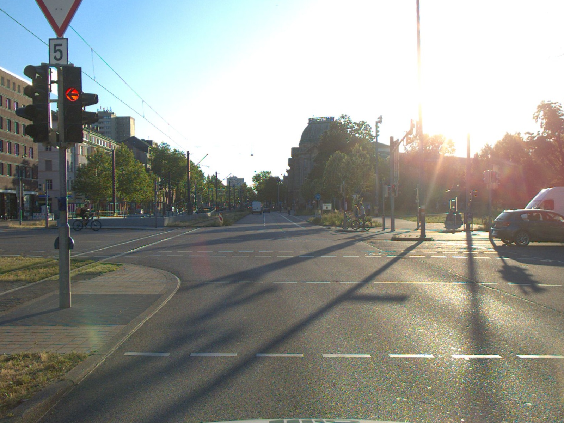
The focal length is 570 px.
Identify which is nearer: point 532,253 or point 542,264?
point 542,264

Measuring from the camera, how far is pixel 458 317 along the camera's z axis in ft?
26.7

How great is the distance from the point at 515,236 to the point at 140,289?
1705 cm

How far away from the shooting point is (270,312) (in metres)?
8.35

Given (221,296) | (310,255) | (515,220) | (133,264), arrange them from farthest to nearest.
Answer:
(515,220) → (310,255) → (133,264) → (221,296)

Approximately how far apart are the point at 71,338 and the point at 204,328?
5.25 feet

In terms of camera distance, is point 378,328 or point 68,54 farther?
point 68,54

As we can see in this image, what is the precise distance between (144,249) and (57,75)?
13.5 metres

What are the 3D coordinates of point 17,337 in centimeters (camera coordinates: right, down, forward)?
(-314, 142, 676)

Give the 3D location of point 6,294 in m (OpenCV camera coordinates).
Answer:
(-5.04, 1.44, 10.44)

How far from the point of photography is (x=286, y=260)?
1642 centimetres

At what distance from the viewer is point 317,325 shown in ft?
24.4

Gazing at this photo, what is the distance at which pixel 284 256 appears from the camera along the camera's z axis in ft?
58.8

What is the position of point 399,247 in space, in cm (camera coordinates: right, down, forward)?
(444, 131, 2154)

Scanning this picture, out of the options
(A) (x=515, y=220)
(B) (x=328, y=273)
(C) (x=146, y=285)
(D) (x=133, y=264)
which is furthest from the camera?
(A) (x=515, y=220)

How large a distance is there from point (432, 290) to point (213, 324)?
196 inches

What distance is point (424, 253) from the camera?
18989 millimetres

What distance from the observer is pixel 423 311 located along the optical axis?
848cm

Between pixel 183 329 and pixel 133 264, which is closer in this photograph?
pixel 183 329

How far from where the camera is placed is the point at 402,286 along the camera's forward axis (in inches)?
442

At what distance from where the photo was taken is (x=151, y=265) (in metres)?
15.4

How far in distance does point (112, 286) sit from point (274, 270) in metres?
4.35

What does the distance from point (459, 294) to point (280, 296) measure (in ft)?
10.6
